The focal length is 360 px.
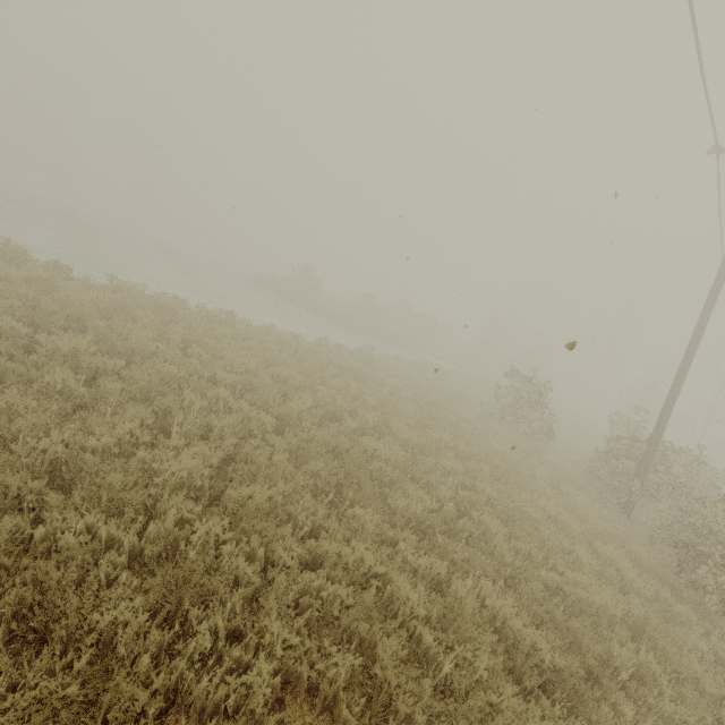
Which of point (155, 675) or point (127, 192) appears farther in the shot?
point (127, 192)

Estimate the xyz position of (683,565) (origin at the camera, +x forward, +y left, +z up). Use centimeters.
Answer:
(905, -802, -508)

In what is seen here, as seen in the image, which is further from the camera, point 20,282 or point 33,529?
point 20,282

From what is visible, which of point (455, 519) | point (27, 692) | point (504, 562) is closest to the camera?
point (27, 692)

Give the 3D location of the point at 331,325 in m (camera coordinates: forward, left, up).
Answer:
(24.67, 2.12, 2.51)

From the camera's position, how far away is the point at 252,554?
4527 mm

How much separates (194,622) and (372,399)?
26.9ft

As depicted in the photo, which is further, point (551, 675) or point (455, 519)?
point (455, 519)

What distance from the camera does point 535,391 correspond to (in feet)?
48.4

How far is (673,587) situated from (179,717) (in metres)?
9.94

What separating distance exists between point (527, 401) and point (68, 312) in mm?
16164

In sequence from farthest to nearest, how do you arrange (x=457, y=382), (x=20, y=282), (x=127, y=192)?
1. (x=127, y=192)
2. (x=457, y=382)
3. (x=20, y=282)

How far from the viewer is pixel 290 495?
5785 millimetres

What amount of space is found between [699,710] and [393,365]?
15435 millimetres

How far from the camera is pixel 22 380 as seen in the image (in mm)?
5797

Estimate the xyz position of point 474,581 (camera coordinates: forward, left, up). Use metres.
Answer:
(5.66, -1.74, -3.42)

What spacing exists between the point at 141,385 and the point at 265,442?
250 centimetres

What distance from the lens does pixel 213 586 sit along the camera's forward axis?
12.8ft

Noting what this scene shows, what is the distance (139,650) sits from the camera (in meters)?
3.13

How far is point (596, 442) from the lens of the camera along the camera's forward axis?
66.9ft
